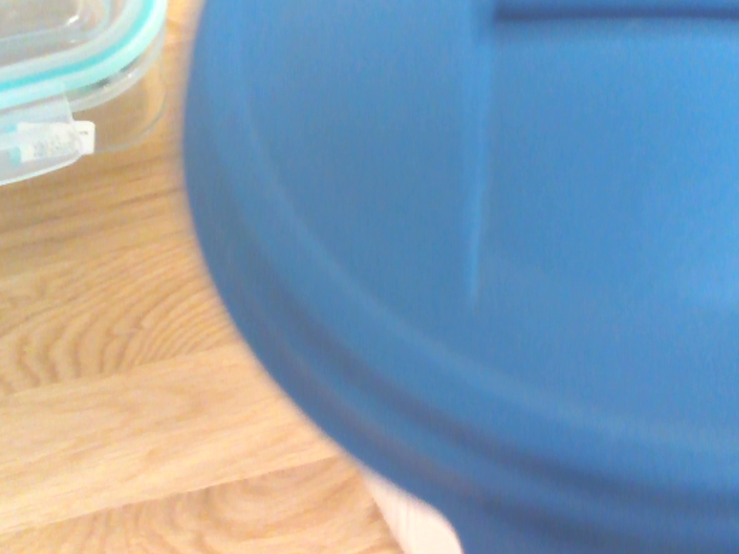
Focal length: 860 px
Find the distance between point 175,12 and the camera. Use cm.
Estimated at 40.3 cm.

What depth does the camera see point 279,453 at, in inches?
Roughly 12.3 in from the viewpoint.

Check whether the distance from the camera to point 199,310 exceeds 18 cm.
yes

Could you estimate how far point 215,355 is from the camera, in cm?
It's 33.0 cm away.

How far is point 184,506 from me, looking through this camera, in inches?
Estimated at 12.0 in.

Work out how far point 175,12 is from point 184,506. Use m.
Around 0.227 m.

